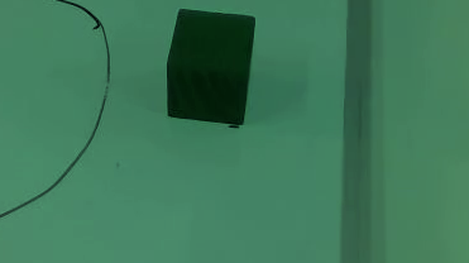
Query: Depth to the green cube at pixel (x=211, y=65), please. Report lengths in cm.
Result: 45.1 centimeters
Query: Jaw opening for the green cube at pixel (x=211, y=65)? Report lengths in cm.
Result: 4.9 centimeters
